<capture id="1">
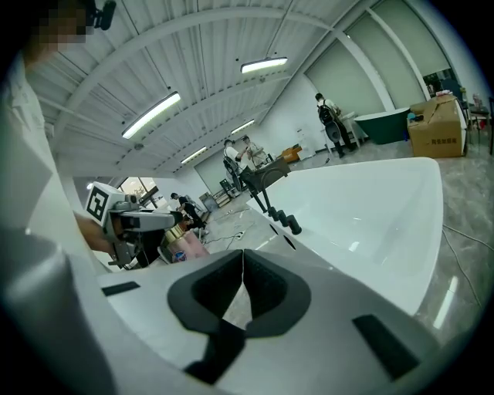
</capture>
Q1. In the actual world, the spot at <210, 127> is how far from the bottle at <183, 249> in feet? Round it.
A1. A straight line from the spot at <210, 127> to the bottle at <183, 249> would be 15ft long.

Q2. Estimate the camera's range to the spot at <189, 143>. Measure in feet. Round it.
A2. From the viewpoint of this photo, the spot at <189, 143> is 13ft away.

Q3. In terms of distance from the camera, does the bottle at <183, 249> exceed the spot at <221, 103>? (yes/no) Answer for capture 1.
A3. No.

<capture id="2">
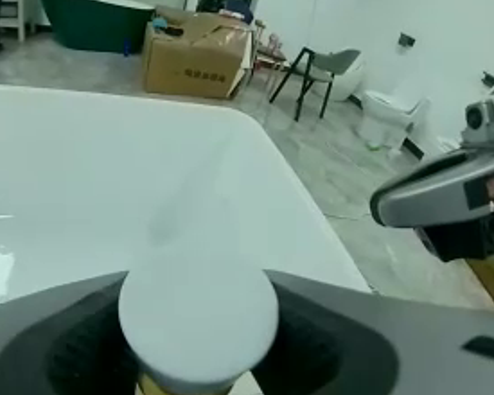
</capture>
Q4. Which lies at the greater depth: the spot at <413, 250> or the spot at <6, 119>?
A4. Looking at the spot at <413, 250> and the spot at <6, 119>, the one further back is the spot at <413, 250>.

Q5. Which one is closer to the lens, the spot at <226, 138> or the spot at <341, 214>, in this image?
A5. Checking the spot at <226, 138> against the spot at <341, 214>, the one with less depth is the spot at <226, 138>.

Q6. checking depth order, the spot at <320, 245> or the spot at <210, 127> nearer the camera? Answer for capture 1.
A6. For the spot at <320, 245> versus the spot at <210, 127>, closer to the camera is the spot at <320, 245>.

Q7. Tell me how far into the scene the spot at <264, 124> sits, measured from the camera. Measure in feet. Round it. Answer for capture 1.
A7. Looking through the camera, the spot at <264, 124> is about 17ft away.

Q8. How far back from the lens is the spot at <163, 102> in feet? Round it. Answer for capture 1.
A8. From where the picture was taken, the spot at <163, 102> is about 4ft away.

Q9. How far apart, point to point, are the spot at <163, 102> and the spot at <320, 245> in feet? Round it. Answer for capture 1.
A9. The Euclidean distance from the spot at <163, 102> to the spot at <320, 245> measures 8ft.

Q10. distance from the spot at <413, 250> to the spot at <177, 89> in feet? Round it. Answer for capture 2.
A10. The spot at <413, 250> and the spot at <177, 89> sit about 7ft from each other.

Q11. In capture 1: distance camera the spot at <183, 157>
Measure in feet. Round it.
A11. The spot at <183, 157> has a depth from the camera of 14ft.

